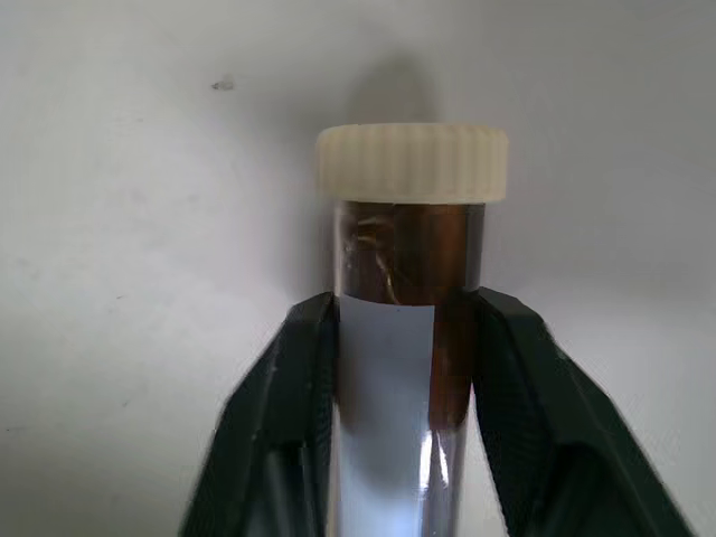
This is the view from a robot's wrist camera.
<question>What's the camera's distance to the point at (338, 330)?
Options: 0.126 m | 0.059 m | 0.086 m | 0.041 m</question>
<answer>0.086 m</answer>
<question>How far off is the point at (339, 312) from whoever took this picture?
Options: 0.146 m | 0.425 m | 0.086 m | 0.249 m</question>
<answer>0.086 m</answer>
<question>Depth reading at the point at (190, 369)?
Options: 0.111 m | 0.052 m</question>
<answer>0.111 m</answer>
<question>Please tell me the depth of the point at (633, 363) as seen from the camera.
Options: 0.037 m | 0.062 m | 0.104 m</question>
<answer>0.104 m</answer>
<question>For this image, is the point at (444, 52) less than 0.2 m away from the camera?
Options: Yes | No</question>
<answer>Yes</answer>
